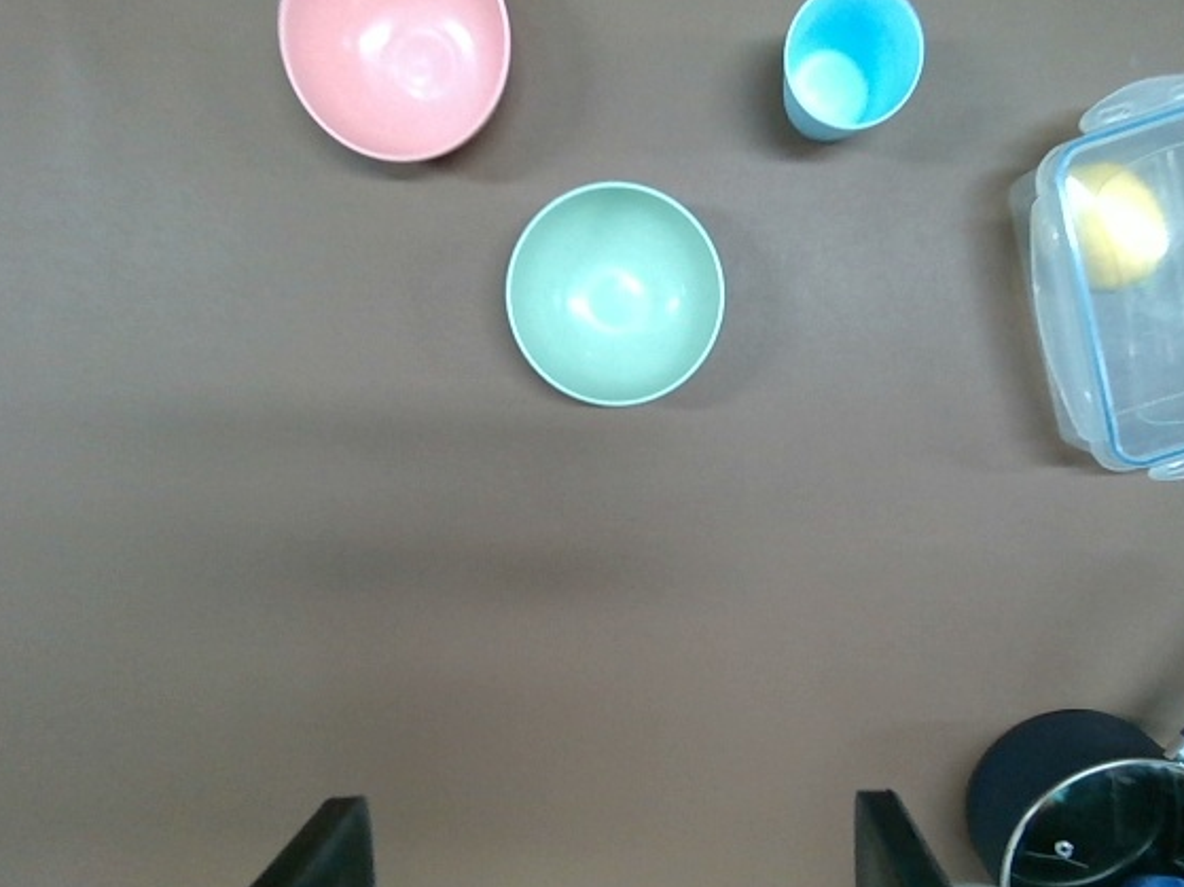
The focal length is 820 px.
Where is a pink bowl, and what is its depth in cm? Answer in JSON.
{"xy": [399, 73], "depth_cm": 52.0}
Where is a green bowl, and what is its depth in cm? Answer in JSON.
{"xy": [615, 288], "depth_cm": 54.9}
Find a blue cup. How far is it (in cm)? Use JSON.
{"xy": [856, 45], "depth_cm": 50.4}
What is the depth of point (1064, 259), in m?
0.481
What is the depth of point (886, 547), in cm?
58.9
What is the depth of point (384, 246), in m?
0.551
